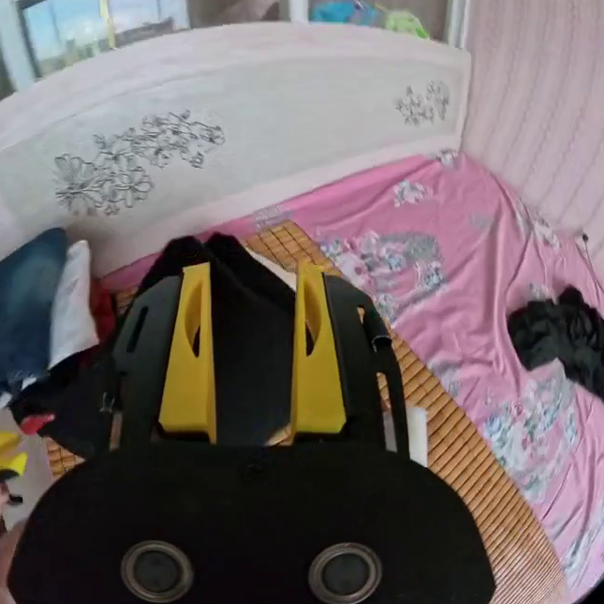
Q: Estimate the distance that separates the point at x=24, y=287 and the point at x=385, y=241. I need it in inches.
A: About 34.8in
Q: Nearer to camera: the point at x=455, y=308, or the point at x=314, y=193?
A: The point at x=455, y=308
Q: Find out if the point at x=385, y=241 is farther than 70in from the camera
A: No
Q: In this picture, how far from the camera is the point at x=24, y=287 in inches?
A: About 10.0in
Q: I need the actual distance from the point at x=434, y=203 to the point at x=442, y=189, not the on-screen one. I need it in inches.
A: About 5.4in
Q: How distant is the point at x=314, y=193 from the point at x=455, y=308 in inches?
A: About 23.1in
